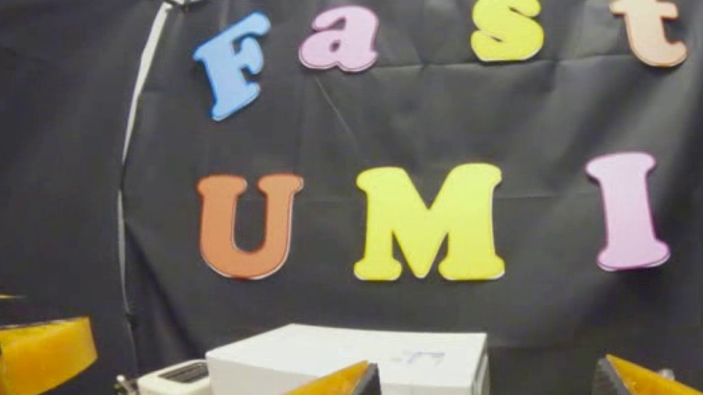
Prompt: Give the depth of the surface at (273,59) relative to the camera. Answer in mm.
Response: 1174 mm

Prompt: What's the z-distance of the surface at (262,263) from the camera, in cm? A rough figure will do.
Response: 107 cm

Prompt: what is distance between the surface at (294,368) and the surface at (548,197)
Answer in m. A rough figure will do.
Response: 0.67 m

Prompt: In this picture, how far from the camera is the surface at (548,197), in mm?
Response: 887 mm

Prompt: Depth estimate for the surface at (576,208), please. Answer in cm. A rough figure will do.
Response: 85 cm

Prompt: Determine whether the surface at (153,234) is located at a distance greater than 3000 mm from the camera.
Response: No

